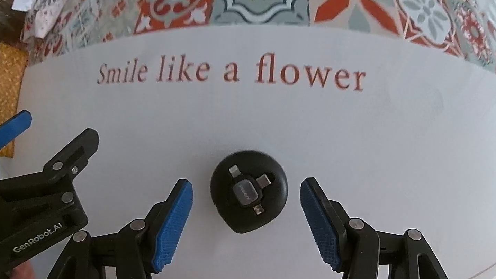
The width of the black round gadget at (249,191) is 2.1 in.
The depth of the black round gadget at (249,191) is 5.3 in.
